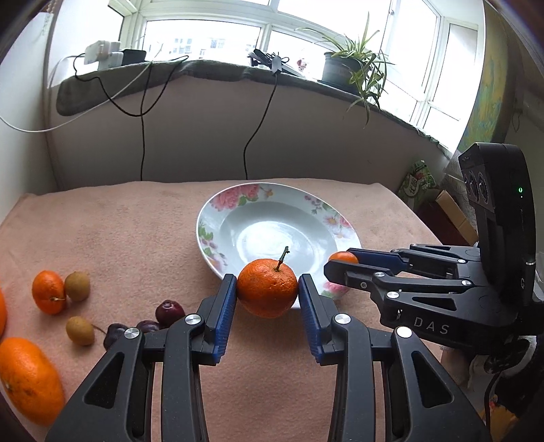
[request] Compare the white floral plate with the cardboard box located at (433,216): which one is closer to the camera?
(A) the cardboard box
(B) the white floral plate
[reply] B
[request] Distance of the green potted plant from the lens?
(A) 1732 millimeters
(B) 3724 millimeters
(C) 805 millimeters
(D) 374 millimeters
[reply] D
